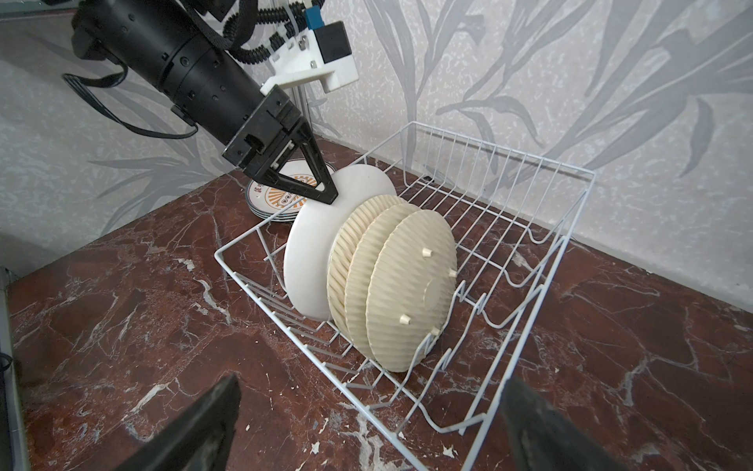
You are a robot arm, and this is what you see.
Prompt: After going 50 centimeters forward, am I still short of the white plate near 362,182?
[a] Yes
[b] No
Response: b

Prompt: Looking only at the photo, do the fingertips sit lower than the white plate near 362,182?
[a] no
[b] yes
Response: b

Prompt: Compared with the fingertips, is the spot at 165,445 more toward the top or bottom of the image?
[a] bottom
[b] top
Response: a

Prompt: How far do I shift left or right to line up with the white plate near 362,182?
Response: Left by 1.0 centimeters

